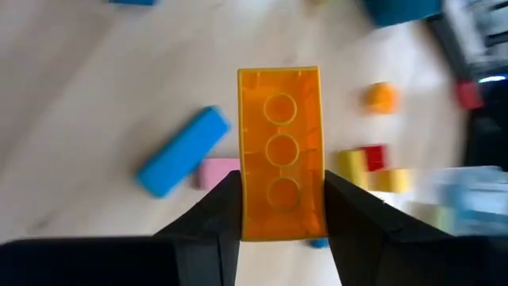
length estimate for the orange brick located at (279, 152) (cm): 6.5
